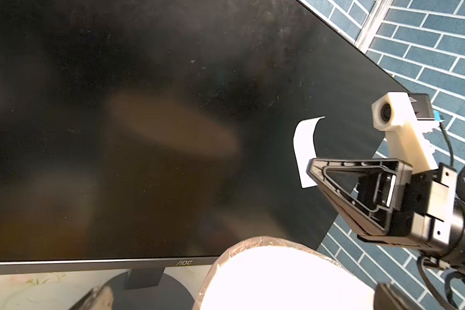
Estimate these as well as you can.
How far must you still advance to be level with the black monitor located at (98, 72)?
17.3 centimeters

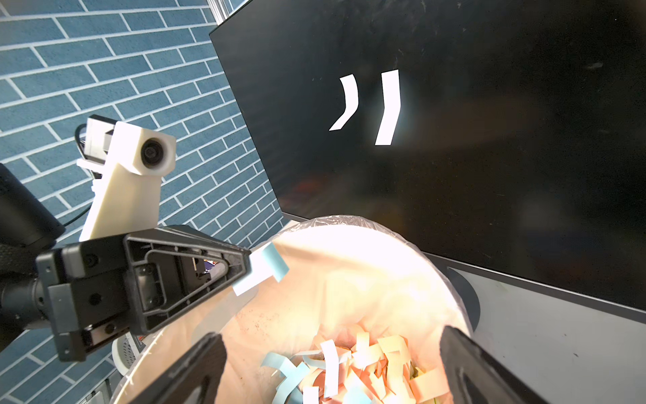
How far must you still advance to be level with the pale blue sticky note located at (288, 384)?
11.2 centimeters

